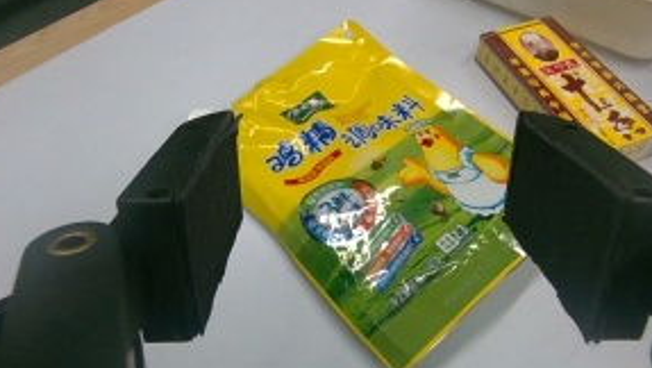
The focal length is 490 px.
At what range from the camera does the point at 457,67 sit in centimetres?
35.1

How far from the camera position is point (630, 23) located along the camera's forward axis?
12.60 inches

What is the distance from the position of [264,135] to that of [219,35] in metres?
0.128

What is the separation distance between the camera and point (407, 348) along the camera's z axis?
8.59 inches

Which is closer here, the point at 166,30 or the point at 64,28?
the point at 166,30

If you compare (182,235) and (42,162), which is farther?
(42,162)

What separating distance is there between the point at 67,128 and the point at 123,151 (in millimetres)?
48

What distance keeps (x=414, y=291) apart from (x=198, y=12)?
0.298 metres

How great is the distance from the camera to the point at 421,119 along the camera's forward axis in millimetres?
298

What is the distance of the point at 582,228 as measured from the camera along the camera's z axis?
8.2cm

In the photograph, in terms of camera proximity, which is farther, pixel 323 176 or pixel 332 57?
pixel 332 57

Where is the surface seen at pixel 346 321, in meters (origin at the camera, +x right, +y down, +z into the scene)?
(0.010, 0.067, 0.241)

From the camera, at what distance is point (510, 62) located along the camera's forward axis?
317 mm

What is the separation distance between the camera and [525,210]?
101mm

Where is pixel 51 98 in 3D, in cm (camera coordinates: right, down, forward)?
(-19.1, -6.0, 34.7)

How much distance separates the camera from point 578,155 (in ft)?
0.279

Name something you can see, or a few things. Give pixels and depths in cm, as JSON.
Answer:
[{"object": "yellow spouted pouch", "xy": [350, 137], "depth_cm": 29.2}]

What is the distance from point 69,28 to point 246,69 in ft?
0.585
